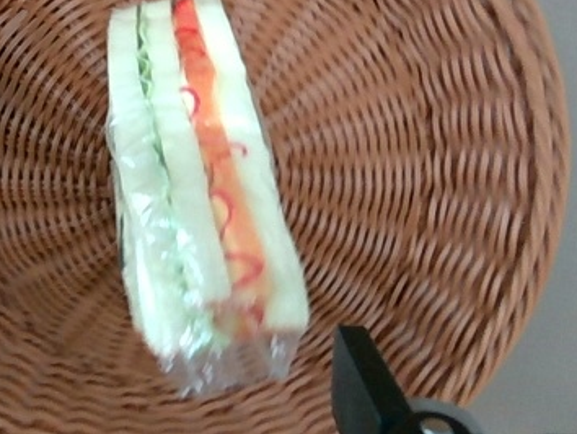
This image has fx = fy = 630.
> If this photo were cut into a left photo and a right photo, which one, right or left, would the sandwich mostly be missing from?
Right
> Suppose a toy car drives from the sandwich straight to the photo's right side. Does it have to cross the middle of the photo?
Yes
